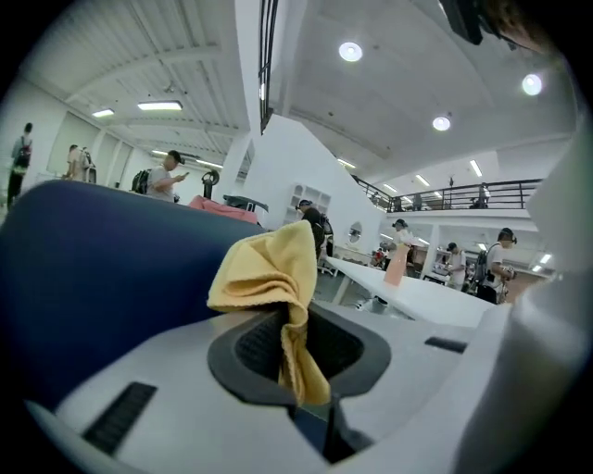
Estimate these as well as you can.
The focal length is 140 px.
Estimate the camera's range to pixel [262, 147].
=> about 3178 mm
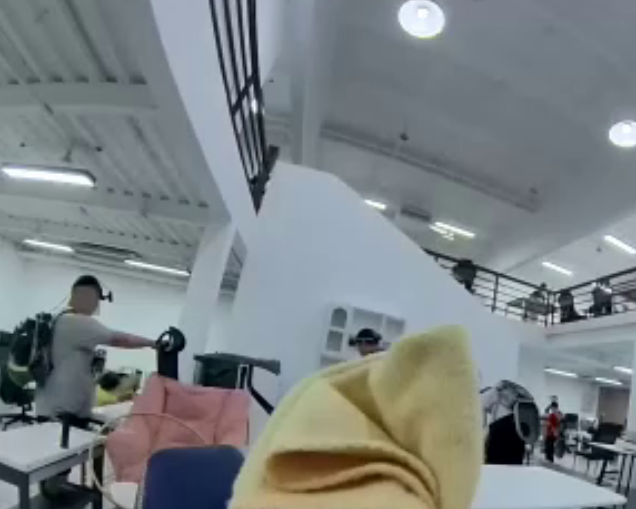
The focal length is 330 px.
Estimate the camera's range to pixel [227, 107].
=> about 2747 mm
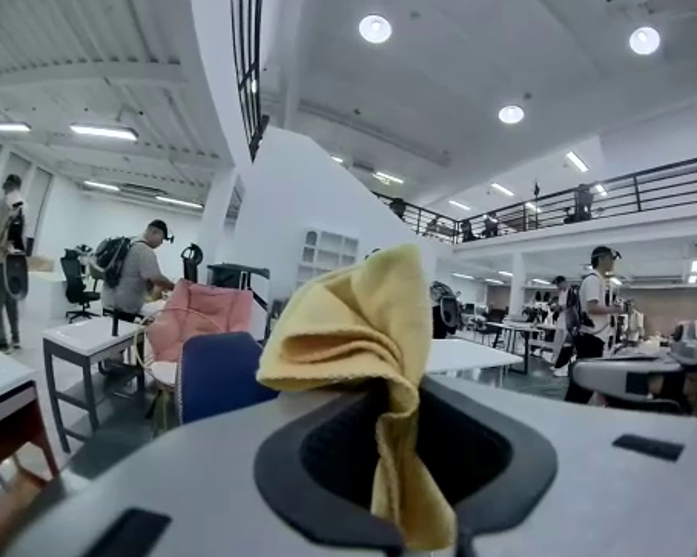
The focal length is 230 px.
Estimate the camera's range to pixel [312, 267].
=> about 4046 mm
